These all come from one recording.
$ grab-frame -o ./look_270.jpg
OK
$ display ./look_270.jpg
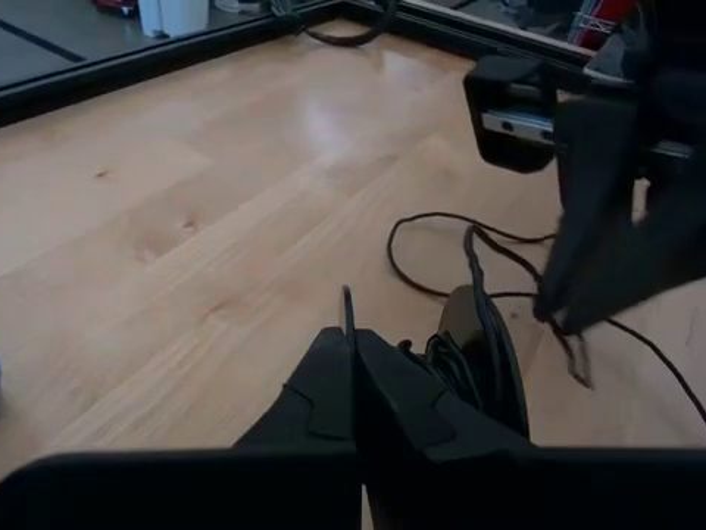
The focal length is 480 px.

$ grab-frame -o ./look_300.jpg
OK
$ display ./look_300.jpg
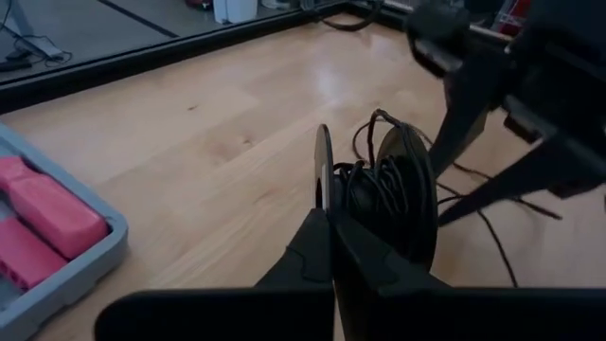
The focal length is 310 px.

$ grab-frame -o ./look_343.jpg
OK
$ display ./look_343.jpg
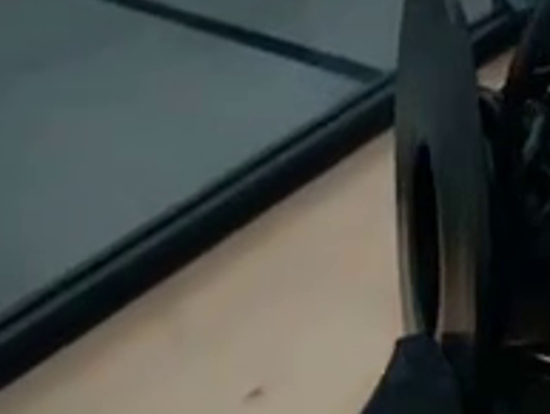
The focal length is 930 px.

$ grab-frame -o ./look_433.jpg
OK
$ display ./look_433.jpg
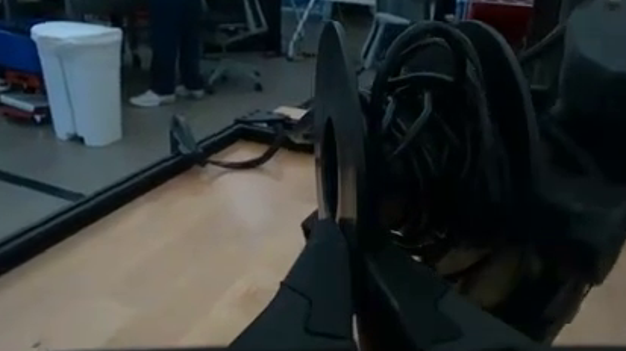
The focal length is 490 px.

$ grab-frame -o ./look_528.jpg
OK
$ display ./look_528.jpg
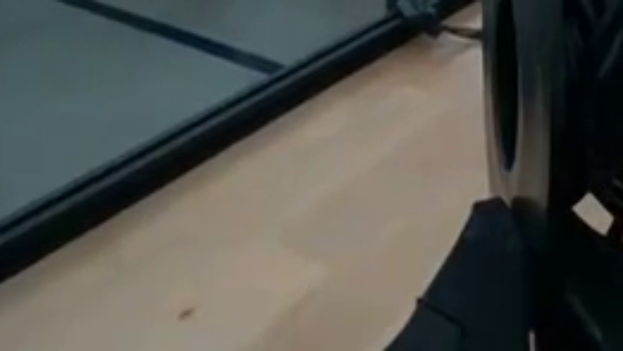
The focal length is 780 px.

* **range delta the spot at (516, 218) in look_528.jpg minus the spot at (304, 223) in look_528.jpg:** -0.32 m
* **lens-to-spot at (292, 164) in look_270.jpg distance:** 0.32 m
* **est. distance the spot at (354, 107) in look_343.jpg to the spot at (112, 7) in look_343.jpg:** 2.64 m
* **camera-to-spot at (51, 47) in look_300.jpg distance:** 1.92 m
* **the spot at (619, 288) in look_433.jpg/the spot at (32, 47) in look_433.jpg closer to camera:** the spot at (619, 288) in look_433.jpg
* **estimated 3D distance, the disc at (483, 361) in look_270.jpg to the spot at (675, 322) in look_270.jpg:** 0.20 m
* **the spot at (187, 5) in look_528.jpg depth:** 2.79 m
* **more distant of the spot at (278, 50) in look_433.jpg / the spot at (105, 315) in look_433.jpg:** the spot at (278, 50) in look_433.jpg
